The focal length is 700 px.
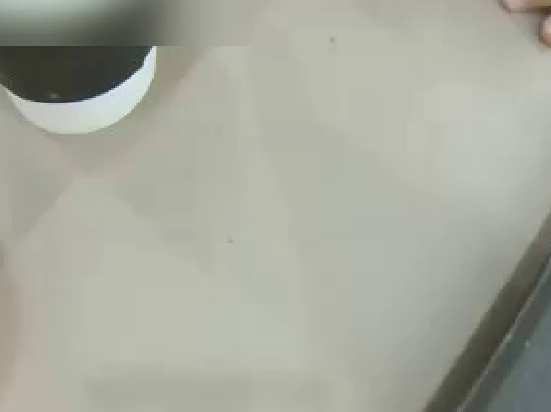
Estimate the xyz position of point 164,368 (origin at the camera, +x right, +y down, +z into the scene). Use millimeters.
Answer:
(-41, 57, 243)

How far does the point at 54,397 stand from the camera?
23.5 centimetres

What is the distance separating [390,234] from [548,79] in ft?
0.367

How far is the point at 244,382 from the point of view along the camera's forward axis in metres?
0.244

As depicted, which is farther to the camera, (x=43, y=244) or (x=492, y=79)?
(x=492, y=79)

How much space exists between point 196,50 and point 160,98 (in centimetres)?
2.6

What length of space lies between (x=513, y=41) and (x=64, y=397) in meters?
0.245

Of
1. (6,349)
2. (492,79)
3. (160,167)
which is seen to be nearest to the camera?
(6,349)

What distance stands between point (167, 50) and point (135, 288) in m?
0.099

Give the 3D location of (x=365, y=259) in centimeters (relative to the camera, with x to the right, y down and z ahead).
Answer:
(3.4, 2.0, 26.4)

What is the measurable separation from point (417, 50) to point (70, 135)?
14.9 cm

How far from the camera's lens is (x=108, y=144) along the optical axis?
0.267m

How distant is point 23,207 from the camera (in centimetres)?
25.6

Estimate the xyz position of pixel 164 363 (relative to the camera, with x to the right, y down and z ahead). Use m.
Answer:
(-0.041, 0.055, 0.243)

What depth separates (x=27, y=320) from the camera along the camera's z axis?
243 millimetres

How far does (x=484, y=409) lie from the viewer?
246mm

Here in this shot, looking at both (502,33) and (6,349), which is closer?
(6,349)

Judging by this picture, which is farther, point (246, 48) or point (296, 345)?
point (246, 48)

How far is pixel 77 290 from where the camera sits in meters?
0.248

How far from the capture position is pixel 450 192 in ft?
0.908

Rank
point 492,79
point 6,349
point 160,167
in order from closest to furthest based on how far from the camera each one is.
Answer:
point 6,349 < point 160,167 < point 492,79

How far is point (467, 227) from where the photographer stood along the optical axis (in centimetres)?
27.3

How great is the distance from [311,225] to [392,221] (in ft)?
0.105
